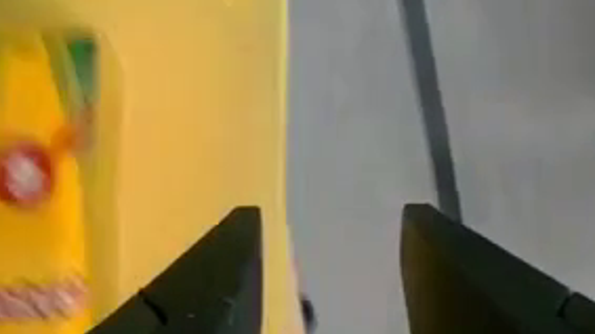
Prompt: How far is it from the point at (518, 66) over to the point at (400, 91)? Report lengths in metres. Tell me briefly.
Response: Around 0.33 m.

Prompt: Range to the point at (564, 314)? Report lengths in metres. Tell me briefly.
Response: Somewhere near 0.07 m.

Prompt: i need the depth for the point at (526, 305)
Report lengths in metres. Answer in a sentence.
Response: I'd estimate 0.07 m.

